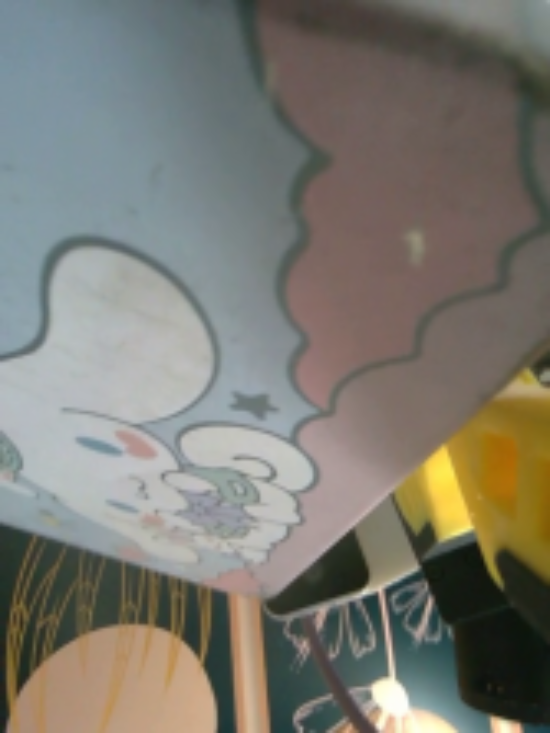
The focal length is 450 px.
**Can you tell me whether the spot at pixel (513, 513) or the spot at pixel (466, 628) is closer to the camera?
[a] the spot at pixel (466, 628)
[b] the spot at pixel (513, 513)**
[b]

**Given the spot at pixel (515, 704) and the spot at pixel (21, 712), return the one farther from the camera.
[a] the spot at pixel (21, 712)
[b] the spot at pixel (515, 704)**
[a]

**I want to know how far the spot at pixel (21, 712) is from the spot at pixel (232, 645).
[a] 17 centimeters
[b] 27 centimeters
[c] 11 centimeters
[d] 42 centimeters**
[b]

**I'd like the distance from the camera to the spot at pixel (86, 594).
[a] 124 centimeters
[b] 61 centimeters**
[b]

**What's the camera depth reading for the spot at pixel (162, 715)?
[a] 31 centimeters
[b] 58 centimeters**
[b]

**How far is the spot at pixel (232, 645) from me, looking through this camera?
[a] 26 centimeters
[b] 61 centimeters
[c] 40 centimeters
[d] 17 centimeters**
[b]

